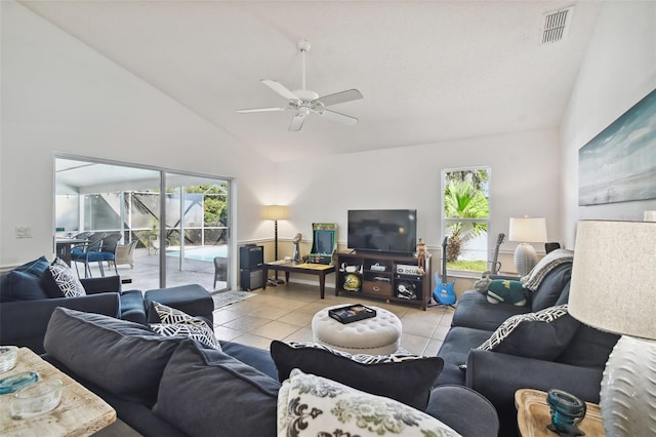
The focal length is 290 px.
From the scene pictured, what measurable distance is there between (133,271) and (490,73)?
4.90m

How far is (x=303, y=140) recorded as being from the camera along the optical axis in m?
4.93

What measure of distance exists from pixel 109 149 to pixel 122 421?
358 cm

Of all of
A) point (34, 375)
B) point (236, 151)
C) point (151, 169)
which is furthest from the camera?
point (236, 151)

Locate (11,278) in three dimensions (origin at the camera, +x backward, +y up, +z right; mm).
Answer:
(-2160, -444, -2341)

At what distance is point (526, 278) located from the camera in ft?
8.87

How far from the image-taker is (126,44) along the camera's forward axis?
10.6 ft

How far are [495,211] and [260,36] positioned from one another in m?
3.65

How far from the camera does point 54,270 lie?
2.39 m

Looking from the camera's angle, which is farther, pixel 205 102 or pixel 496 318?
pixel 205 102

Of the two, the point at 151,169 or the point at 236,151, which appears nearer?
the point at 151,169

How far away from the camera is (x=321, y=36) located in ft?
8.94

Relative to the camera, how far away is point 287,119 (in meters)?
4.35

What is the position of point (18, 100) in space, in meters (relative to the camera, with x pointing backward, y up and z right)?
(-2.82, 1.14, -2.99)

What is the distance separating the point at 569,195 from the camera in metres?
3.18

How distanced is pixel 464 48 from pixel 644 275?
2.61 m

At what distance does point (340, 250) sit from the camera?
5.25 m

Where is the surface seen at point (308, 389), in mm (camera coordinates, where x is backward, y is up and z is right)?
(-710, -415, -49)

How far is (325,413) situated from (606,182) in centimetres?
256

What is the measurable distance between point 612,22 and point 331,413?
298 cm

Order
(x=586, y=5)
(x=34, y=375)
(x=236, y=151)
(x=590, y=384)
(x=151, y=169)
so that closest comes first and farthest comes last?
(x=34, y=375)
(x=590, y=384)
(x=586, y=5)
(x=151, y=169)
(x=236, y=151)

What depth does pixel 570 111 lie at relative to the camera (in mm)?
3143

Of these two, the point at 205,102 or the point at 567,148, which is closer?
the point at 567,148
